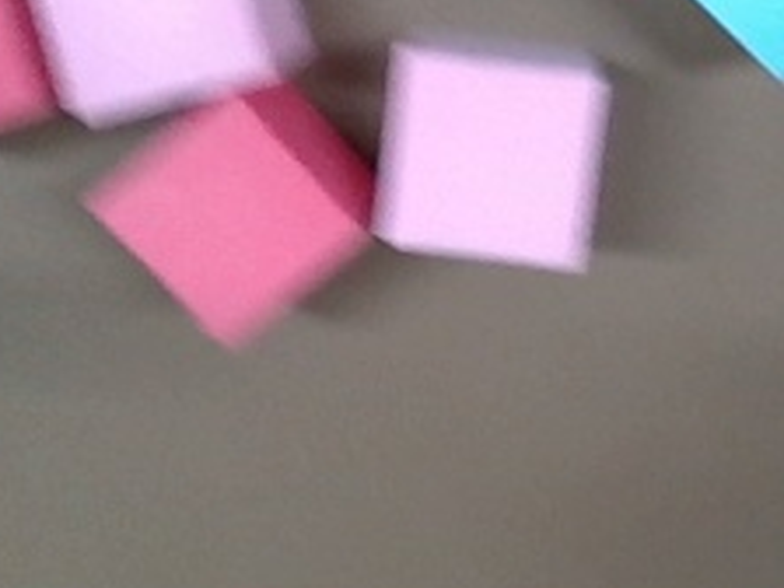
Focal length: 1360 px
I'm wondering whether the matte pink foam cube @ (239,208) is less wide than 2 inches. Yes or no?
no
